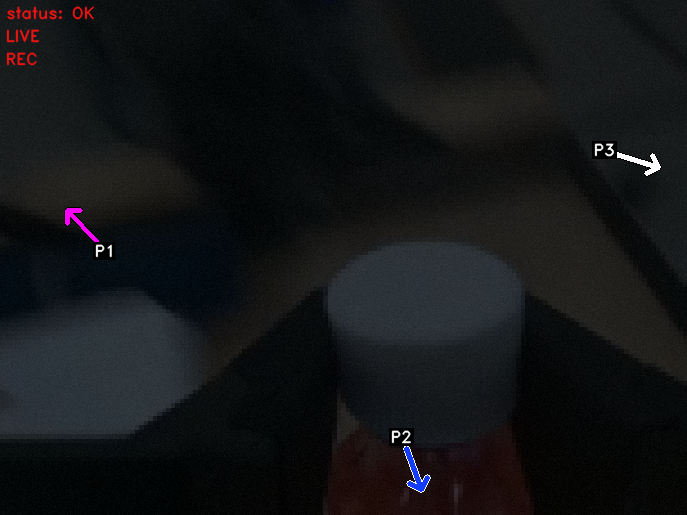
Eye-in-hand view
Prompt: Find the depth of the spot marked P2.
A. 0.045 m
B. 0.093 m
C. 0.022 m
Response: B. 0.093 m

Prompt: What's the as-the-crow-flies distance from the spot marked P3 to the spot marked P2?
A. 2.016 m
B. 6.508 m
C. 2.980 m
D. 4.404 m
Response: A. 2.016 m

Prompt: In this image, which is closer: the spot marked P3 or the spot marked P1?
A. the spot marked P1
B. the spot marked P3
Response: A. the spot marked P1

